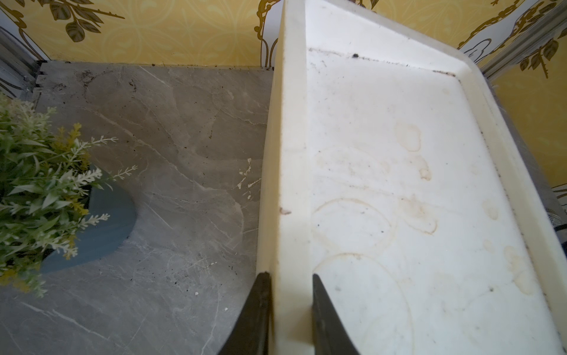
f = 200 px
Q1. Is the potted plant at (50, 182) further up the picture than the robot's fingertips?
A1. yes

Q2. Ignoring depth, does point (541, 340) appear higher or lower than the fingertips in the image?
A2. lower

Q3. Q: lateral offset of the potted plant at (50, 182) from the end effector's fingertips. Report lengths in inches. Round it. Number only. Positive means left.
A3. +8

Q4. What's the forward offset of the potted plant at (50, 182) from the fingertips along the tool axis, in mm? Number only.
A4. 81

